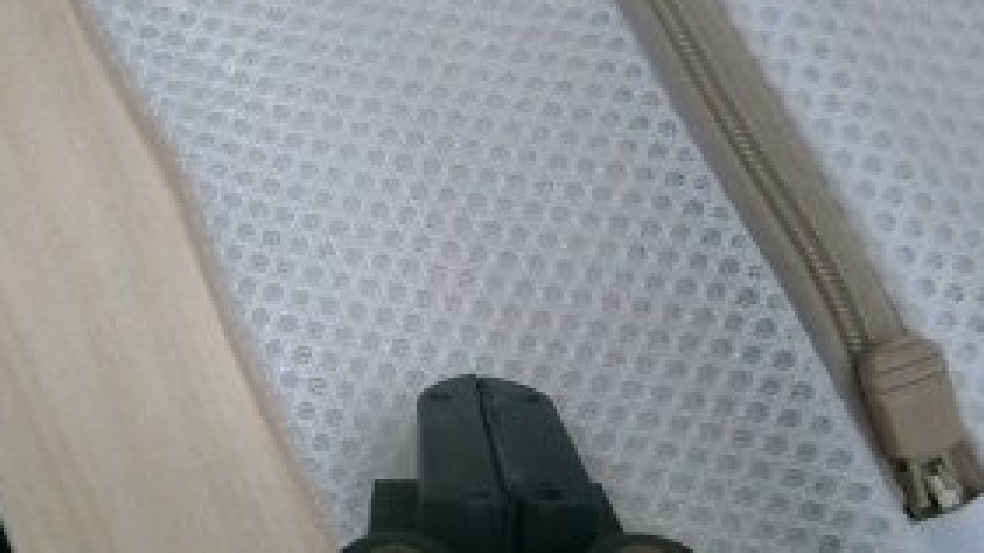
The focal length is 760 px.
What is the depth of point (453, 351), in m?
0.115
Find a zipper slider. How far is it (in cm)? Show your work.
Position in the image: (905, 383)
Endpoints: (893, 341), (945, 512)
Span in the image = √((945 - 893)² + (512 - 341)²) = 179 px
Real span ≈ 2.5 cm
Depth = focal length × real span / span in the image = 760 × 2.5 / 179 = 10.6 cm
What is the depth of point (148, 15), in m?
0.126
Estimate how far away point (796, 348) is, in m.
0.109
